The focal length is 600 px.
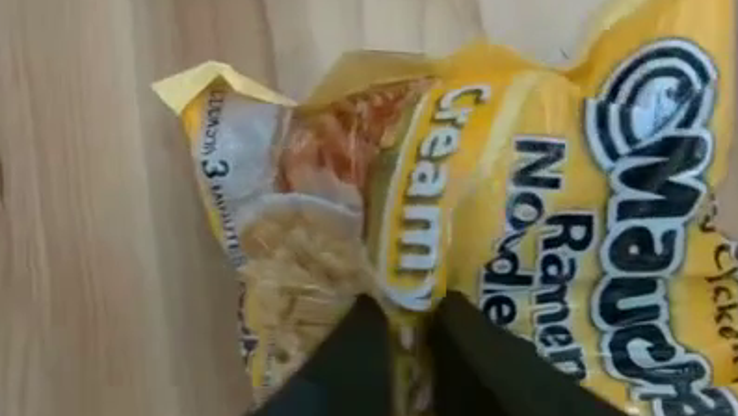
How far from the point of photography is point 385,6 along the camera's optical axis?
0.13 meters

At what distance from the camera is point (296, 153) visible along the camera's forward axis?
99 mm

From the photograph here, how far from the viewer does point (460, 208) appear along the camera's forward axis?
0.288 feet

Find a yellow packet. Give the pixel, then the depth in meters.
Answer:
(564, 216), 0.093 meters

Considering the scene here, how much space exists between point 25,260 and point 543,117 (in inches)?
3.97

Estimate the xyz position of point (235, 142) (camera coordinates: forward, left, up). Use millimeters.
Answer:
(105, 23, 11)

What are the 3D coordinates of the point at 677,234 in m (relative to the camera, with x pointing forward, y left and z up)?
(0.097, -0.049, -0.004)

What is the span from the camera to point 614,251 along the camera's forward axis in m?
0.10

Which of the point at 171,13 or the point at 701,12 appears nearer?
the point at 701,12

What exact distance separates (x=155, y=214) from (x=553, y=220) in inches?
3.02

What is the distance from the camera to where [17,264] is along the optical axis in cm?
11.6

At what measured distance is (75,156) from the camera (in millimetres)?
119

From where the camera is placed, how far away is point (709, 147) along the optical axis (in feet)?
0.31

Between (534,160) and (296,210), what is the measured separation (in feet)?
0.12

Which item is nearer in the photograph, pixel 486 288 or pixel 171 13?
pixel 486 288

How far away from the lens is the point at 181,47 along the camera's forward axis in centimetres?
12.3

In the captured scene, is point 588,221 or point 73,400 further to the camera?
point 73,400

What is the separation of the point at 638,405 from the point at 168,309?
8.7cm
